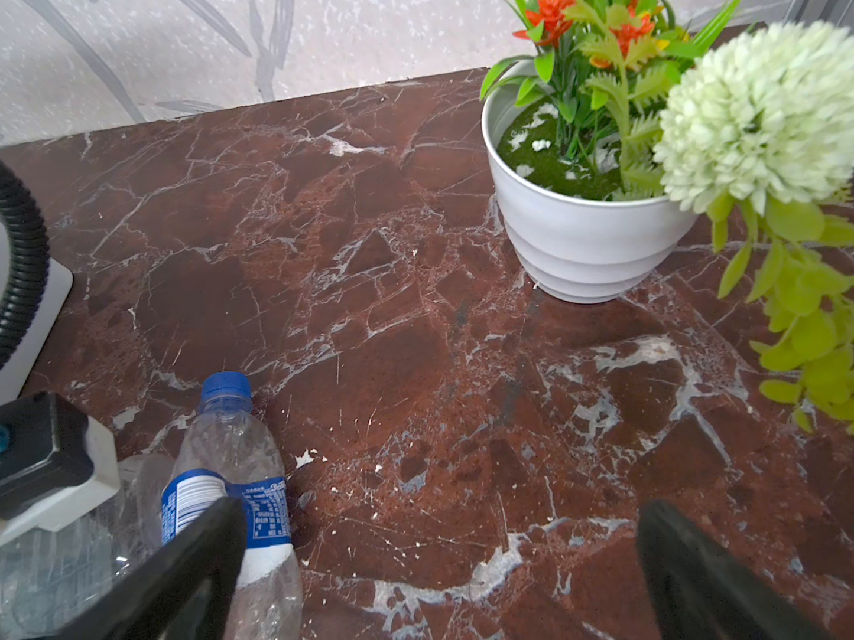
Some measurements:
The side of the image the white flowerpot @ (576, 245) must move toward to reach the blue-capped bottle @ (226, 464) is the left.
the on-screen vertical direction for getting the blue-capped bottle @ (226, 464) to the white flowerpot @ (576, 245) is up
